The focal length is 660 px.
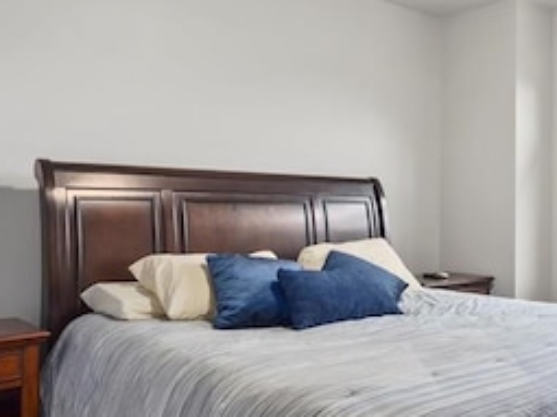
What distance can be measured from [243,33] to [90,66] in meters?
0.89

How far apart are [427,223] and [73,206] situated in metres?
2.46

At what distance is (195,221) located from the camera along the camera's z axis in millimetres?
3562

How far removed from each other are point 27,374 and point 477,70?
10.8ft

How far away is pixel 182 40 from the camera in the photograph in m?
3.77

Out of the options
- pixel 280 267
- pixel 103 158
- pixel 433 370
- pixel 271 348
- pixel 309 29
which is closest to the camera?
pixel 433 370

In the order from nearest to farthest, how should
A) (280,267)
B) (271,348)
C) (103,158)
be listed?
(271,348), (280,267), (103,158)

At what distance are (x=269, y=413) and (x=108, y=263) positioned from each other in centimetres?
179

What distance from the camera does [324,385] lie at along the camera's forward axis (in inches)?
68.9

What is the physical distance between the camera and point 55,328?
315 cm

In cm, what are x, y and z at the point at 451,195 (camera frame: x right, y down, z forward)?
(128, -10, 471)

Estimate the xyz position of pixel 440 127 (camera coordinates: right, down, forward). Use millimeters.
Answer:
(1216, -610, 4801)

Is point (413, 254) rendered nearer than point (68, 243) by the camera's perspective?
No

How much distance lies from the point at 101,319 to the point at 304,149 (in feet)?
5.61

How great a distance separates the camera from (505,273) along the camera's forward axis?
4238 millimetres

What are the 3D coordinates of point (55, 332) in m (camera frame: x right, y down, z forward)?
(-0.90, 0.53, 3.14)

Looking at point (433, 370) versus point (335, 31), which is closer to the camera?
point (433, 370)

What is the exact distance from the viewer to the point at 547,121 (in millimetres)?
4400

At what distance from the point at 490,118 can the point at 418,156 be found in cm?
60

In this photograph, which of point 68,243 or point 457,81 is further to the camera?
point 457,81

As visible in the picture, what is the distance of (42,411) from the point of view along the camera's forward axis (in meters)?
3.05

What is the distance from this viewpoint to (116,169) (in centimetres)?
342

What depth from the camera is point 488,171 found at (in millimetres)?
4397
